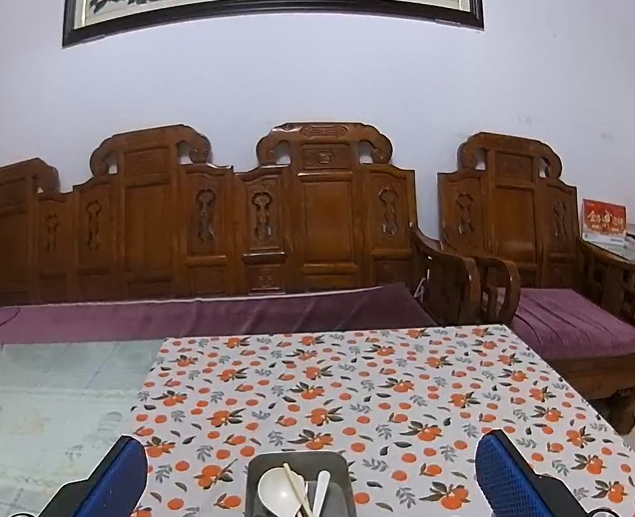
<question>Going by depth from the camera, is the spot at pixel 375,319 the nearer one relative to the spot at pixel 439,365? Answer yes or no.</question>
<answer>no</answer>
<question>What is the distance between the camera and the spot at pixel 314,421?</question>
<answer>around 2.0 feet</answer>
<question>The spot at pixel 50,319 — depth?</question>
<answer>around 4.3 feet</answer>
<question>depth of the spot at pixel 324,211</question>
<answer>around 5.2 feet</answer>
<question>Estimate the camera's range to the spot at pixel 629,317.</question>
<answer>around 4.0 feet</answer>
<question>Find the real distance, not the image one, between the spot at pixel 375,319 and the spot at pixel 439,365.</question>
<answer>around 1.7 feet</answer>
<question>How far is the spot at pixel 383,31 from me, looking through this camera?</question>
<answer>around 4.9 feet</answer>
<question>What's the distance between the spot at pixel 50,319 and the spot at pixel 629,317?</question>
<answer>around 7.3 feet</answer>
